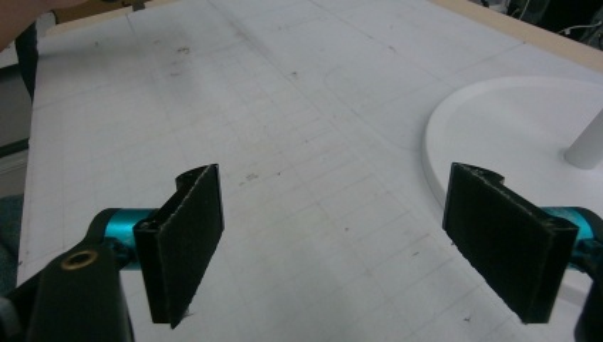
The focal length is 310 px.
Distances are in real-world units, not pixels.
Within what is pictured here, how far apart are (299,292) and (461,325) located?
0.084 metres

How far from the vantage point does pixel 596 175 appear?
19.6 centimetres

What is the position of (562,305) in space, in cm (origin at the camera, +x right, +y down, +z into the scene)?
(13.4, 6.9, 15.7)

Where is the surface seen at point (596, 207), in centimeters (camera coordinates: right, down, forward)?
(17.1, 2.1, 17.8)

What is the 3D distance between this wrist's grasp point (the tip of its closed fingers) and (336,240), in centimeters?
8.9

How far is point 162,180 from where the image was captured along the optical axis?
0.781 feet

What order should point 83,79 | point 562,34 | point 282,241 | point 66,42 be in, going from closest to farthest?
point 282,241, point 83,79, point 66,42, point 562,34

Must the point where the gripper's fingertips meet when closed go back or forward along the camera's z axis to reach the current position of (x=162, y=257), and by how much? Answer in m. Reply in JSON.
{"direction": "back", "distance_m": 0.048}

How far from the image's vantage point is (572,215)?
0.242 ft

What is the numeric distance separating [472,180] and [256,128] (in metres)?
0.207

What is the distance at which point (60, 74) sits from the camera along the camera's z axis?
1.192 feet

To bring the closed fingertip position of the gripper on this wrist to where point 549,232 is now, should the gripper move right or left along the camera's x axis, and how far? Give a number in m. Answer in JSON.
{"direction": "right", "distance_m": 0.042}

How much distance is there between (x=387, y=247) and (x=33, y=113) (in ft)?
1.200

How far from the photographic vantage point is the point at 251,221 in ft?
0.679

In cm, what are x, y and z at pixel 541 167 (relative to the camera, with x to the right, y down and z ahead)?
(15.7, -0.2, 20.1)

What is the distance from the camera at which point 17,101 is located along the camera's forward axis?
135.4cm

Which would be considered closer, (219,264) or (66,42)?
(219,264)

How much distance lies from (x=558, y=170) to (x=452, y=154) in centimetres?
6.4

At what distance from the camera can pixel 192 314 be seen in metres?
0.168

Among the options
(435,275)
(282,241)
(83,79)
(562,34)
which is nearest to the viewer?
(435,275)

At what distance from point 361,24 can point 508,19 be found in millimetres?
183

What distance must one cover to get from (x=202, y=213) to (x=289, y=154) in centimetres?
16.3

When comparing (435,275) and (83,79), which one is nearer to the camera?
(435,275)

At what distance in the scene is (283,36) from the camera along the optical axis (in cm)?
38.9

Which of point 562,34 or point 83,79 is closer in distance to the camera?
point 83,79

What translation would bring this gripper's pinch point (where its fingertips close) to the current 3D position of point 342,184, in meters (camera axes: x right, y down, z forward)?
(0.021, 0.003, 0.110)

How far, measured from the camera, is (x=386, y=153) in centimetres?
24.1
